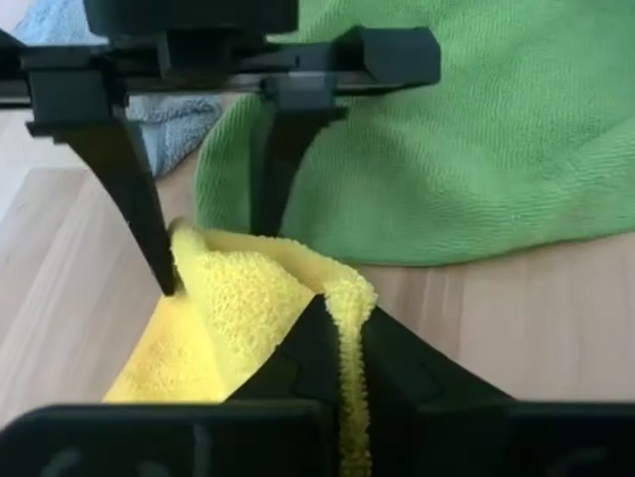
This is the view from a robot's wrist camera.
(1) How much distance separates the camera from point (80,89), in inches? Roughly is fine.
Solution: About 5 in.
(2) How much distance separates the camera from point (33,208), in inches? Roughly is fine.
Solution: About 10 in.
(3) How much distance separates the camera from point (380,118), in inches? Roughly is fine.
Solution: About 8 in.
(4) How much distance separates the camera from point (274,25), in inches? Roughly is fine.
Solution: About 4 in.
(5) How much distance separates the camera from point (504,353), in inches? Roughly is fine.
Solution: About 6 in.
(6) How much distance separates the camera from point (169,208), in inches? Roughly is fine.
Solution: About 9 in.
